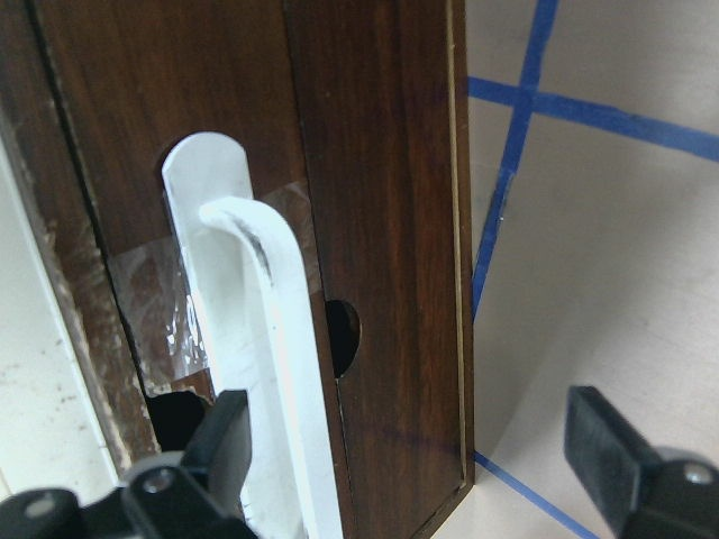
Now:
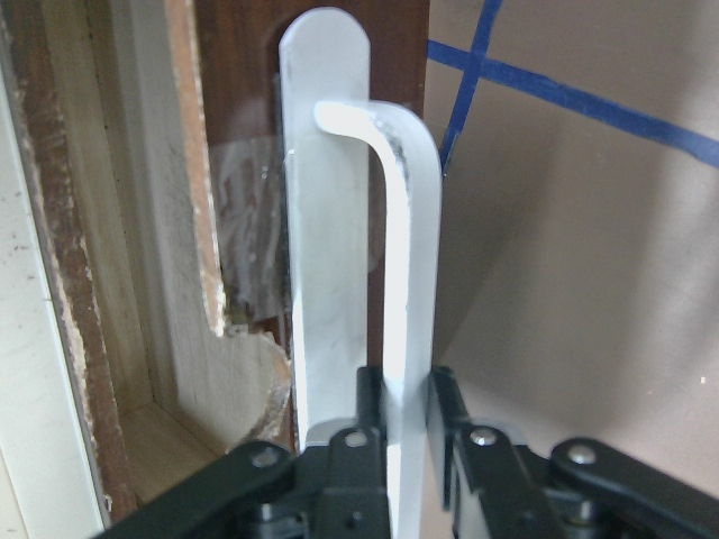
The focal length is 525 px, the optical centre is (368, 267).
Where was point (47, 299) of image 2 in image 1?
[101, 445]
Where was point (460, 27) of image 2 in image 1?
[504, 61]
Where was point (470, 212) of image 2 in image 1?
[534, 257]
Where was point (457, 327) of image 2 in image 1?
[530, 377]
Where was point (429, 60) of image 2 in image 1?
[471, 97]
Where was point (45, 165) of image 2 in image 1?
[86, 307]
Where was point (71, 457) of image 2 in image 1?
out of view
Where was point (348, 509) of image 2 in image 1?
on the gripper
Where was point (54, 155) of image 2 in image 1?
[95, 294]
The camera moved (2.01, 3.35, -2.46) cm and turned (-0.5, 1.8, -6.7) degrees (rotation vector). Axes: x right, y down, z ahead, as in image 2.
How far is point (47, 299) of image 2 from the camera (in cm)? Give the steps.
Match in image 1: (101, 445)
Lens distortion: small
With the camera's turn undone = (101, 445) rotated by (0.5, -1.8, 6.7) degrees = (62, 409)
Shift in y = 409 - 299 = 110 px
Pixels from centre = 409 - 267 = 142 px
Depth = (focal length × move down - pixels from centre × move ahead) / shift = (525 × 3.35 - 142 × (-2.46)) / 110 = (1758.75 - (-349.32)) / 110 = 2108.07 / 110 = 19.2 cm
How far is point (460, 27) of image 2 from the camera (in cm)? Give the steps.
Match in image 1: (504, 61)
Lens distortion: small
With the camera's turn undone = (504, 61) rotated by (0.5, -1.8, 6.7) degrees = (510, 74)
Shift in x = 510 - 460 = 50 px
Pixels from centre = 510 - 368 = 142 px
Depth = (focal length × move right - pixels from centre × move ahead) / shift = (525 × 2.01 - 142 × (-2.46)) / 50 = (1055.25 - (-349.32)) / 50 = 1404.57 / 50 = 28.1 cm
